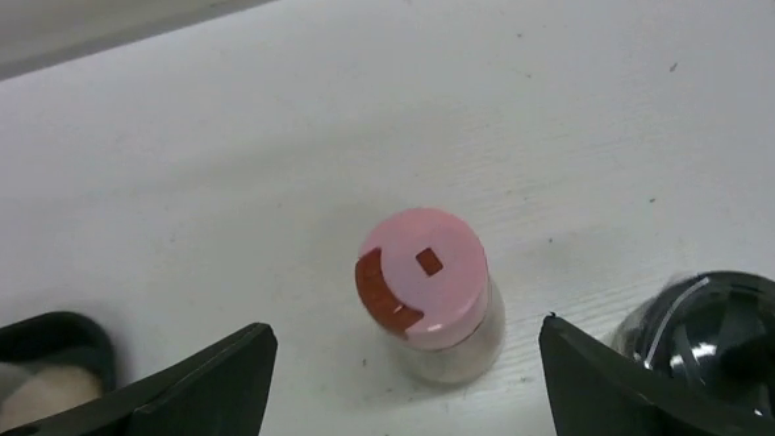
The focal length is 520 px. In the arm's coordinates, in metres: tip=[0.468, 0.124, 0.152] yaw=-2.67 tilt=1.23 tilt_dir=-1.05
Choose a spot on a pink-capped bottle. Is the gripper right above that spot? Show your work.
Pink-capped bottle: pixel (425, 286)
Going straight down, the gripper lands at: (448, 384)
Error right in the picture ≈ 0.002 m
Error up in the picture ≈ 0.021 m
Picture right, in the arm's axes = (cos(yaw), sin(yaw)) = (cos(-2.67), sin(-2.67)) = (-0.891, -0.454)
Picture up, in the arm's axes = (-sin(yaw), cos(yaw)) = (0.454, -0.891)
Move = error right × picture right + error up × picture up = 0.002 × (-0.891, -0.454) + 0.021 × (0.454, -0.891) = (0.008, -0.020) m
Target = tip + move = (0.468, 0.124) + (0.008, -0.020) = (0.476, 0.104) m
Distance to move = √(0.008² + (-0.020)²) = 0.022 m
Lined up (within 0.02 m)? 0.022 ≥ 0.02, so no
